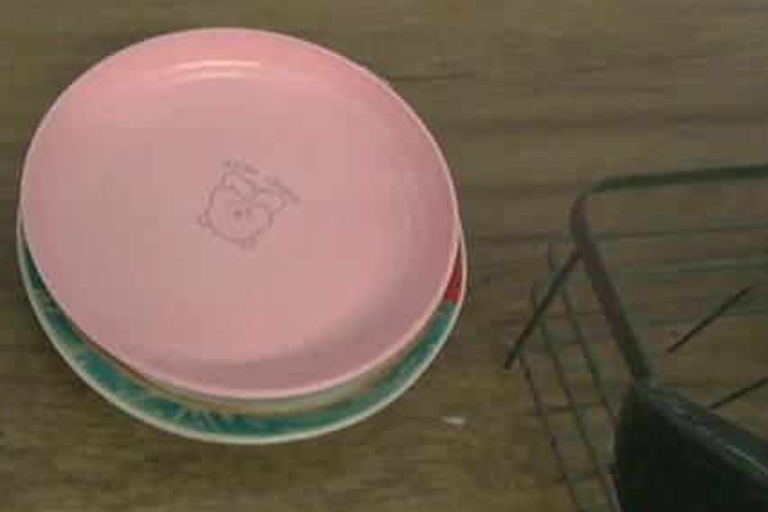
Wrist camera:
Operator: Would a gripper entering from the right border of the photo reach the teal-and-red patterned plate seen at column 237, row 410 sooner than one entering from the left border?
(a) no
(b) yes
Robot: (a) no
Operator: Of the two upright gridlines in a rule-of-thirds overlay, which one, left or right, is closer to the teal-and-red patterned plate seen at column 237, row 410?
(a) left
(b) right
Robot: (a) left
